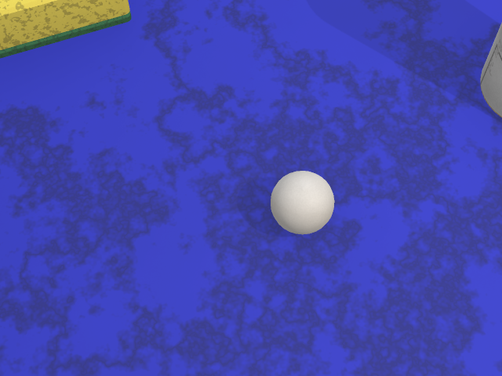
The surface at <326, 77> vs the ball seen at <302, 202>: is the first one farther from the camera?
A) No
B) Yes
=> B
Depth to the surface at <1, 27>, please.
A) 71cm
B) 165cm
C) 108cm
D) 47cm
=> D
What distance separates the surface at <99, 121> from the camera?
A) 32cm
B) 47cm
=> B
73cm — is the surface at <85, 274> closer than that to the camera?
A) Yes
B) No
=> A
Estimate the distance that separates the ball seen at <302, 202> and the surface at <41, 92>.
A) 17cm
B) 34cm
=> A
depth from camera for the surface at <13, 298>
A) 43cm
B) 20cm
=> A
